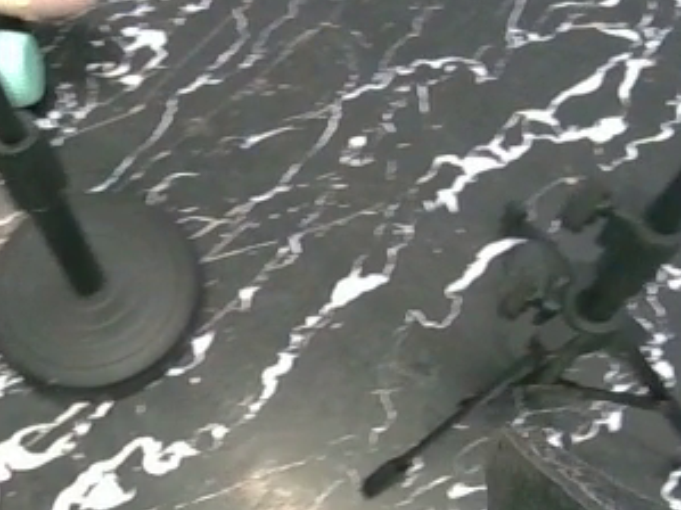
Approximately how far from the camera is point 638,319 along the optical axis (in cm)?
44.8

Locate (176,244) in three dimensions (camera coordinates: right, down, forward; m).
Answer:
(-0.081, -0.005, 0.439)

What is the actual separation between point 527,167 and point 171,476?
242 mm

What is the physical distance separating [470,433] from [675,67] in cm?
24.0

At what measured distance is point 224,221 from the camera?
1.518 ft

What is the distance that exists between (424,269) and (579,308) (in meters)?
0.127

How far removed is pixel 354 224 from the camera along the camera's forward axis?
465mm

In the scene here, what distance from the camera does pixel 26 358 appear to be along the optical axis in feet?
1.343

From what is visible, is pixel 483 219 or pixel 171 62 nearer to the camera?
pixel 483 219

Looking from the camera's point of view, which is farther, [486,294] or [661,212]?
[486,294]

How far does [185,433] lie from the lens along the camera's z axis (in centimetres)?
41.2

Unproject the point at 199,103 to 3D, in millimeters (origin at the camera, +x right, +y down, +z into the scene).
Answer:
(-78, -83, 493)

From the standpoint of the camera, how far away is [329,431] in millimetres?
416

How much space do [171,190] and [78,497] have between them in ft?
0.546

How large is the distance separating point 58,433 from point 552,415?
0.233 metres

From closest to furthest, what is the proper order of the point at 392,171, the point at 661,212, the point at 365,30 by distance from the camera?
the point at 661,212, the point at 392,171, the point at 365,30

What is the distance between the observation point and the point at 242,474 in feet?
1.330

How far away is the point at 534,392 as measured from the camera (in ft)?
1.396

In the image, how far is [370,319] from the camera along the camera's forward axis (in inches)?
17.41

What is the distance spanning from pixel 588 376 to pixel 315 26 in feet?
0.802

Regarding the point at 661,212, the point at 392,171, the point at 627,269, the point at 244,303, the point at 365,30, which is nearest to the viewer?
the point at 661,212

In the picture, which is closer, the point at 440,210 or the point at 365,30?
the point at 440,210

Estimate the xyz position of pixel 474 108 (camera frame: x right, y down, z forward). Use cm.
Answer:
(7.1, -7.8, 49.9)
